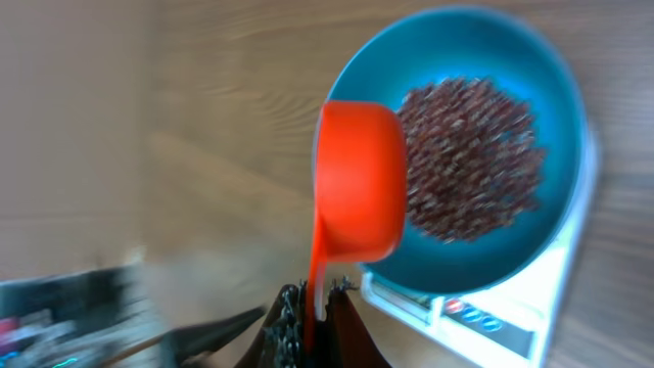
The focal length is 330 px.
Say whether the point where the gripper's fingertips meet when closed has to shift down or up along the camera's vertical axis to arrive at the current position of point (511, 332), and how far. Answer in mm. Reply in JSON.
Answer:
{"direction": "down", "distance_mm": 72}

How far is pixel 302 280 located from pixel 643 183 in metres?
0.33

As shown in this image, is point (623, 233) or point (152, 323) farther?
point (152, 323)

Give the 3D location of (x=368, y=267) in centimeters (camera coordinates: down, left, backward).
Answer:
(5.7, -3.0, -22.3)

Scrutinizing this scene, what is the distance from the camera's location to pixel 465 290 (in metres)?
0.18

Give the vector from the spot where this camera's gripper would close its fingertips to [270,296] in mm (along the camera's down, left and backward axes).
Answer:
(124, 75, -364)

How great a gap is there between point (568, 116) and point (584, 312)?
5.57 inches

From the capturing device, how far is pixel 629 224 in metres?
0.21

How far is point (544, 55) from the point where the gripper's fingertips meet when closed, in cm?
14.8

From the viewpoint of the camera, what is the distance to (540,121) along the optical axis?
0.20 metres

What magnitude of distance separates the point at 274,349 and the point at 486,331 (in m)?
0.24

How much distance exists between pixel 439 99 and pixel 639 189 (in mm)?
133

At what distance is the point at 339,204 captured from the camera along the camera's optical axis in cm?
8.8

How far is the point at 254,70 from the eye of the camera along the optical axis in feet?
1.61

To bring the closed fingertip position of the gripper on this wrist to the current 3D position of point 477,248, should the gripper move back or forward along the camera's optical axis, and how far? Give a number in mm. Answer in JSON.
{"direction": "forward", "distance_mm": 125}

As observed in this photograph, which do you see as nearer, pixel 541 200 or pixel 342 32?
pixel 541 200

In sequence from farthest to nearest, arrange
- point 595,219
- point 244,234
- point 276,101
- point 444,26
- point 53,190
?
point 53,190, point 244,234, point 276,101, point 595,219, point 444,26

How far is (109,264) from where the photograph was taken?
881 millimetres

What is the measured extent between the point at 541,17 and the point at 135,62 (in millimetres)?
824

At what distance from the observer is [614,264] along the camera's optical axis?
21.0 cm

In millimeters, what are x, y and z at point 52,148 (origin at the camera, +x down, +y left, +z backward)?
(-75, 599, -724)

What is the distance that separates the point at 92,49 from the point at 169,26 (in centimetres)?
17.3

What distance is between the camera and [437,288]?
19.7 cm

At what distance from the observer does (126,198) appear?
855 mm

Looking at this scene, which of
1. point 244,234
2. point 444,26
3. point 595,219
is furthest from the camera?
point 244,234

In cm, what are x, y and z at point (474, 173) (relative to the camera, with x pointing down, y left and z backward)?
(-0.6, -10.0, -22.0)

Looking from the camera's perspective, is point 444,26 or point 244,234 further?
point 244,234
